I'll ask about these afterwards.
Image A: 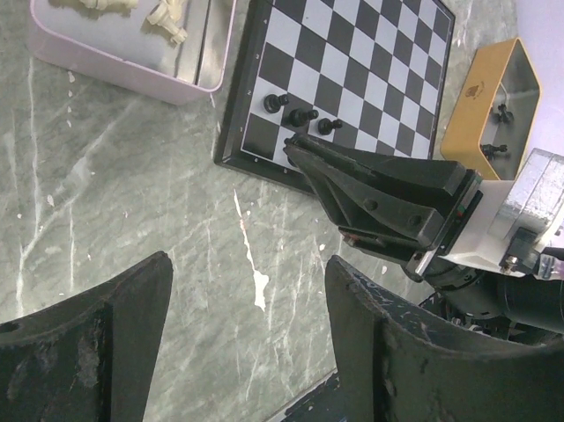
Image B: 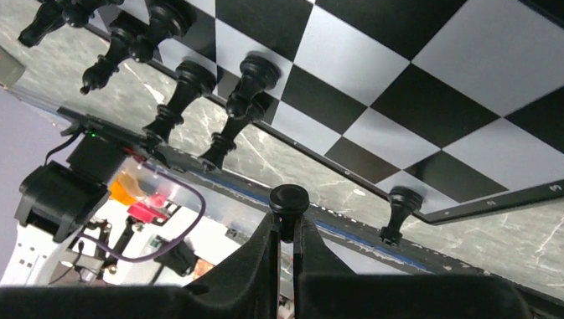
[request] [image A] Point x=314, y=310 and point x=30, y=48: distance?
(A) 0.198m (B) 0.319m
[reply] B
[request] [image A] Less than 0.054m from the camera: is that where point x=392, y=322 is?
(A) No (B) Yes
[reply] A
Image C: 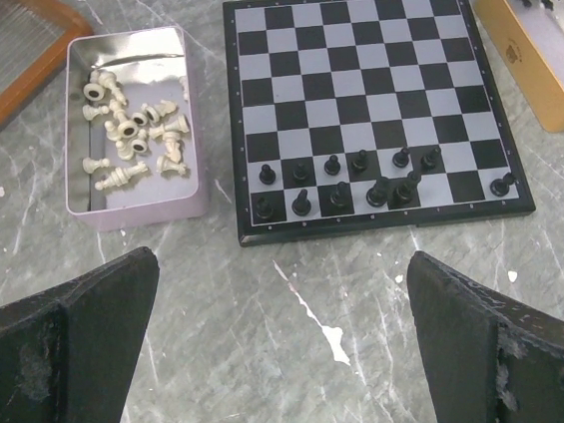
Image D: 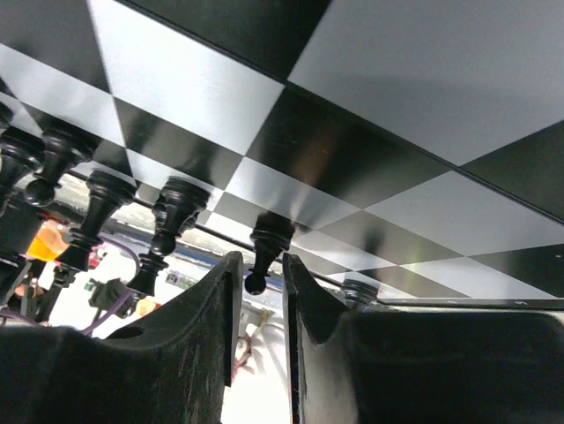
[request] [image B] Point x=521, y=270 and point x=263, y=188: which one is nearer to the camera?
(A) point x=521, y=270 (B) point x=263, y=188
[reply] A
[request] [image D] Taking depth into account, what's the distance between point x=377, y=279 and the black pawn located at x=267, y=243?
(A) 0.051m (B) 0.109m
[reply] A
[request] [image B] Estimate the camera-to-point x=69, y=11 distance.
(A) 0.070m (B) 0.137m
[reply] B
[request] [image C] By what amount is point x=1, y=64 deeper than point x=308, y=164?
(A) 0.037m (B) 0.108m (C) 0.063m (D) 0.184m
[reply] C
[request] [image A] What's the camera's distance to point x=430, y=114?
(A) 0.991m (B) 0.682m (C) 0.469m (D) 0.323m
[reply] C
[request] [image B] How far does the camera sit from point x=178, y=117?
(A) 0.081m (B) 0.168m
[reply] B
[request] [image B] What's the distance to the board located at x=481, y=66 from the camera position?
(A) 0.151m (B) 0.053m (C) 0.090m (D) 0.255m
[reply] C
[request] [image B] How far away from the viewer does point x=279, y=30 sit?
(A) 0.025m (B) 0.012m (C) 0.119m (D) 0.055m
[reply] C
